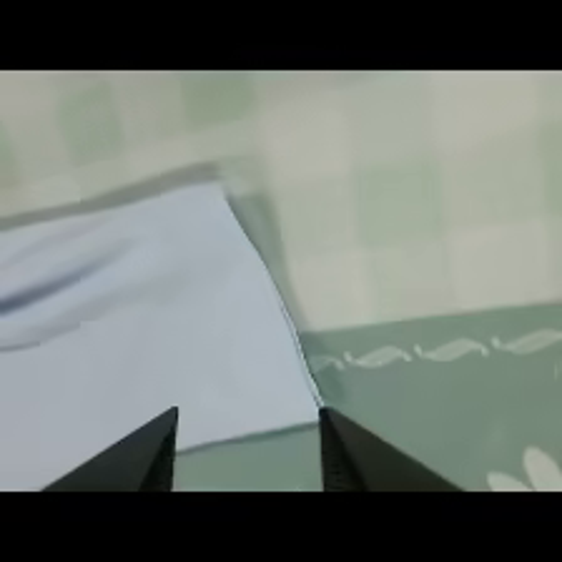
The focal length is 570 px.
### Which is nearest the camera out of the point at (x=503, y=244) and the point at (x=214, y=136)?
The point at (x=503, y=244).

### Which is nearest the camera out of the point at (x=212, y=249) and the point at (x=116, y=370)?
The point at (x=212, y=249).

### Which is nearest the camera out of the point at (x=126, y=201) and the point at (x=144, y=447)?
The point at (x=144, y=447).

